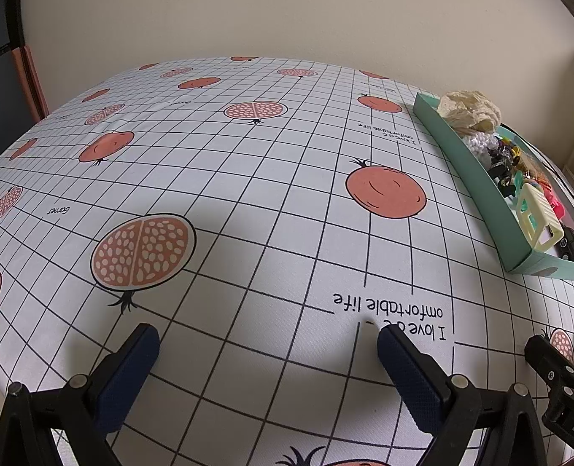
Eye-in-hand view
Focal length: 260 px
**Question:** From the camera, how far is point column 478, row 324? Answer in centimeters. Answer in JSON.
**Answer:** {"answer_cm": 11.9}

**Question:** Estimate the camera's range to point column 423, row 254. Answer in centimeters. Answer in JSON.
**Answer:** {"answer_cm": 15.2}

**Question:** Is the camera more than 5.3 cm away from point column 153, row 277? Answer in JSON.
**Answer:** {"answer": true}

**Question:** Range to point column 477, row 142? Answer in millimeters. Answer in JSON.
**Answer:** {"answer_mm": 224}

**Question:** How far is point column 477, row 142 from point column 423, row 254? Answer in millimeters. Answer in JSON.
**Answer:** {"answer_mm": 190}

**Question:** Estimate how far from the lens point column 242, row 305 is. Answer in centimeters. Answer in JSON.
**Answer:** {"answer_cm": 12.3}

